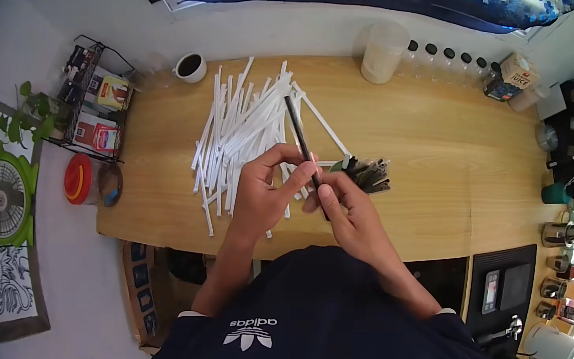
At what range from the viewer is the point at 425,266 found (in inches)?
44.46

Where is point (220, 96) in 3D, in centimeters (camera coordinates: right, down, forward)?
(-18.8, -22.6, 62.5)

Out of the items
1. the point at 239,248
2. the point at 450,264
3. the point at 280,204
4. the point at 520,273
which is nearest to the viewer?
the point at 280,204

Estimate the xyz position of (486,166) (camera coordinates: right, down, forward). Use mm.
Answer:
(553, -43, 511)

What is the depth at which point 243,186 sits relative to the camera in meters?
0.293

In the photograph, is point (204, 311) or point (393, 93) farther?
point (393, 93)

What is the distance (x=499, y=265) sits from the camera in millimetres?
440

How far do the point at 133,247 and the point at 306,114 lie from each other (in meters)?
0.776

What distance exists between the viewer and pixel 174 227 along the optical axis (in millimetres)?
615

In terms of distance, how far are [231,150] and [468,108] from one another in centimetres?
67.5

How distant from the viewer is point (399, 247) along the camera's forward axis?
1.699 feet

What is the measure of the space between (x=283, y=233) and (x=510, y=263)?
2.139 ft

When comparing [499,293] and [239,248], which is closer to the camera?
[239,248]

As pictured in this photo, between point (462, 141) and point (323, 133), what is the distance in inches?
15.28

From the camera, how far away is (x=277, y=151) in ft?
0.948

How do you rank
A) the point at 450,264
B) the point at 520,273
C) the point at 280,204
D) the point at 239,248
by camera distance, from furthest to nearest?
1. the point at 450,264
2. the point at 520,273
3. the point at 239,248
4. the point at 280,204

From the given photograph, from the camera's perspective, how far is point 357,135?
1.883 feet

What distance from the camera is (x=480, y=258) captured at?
468 millimetres

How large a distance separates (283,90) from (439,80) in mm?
459

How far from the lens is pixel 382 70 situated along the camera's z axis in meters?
0.538

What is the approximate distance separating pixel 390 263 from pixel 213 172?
468 mm

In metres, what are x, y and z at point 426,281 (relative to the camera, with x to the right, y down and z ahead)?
(0.780, 0.586, 1.125)
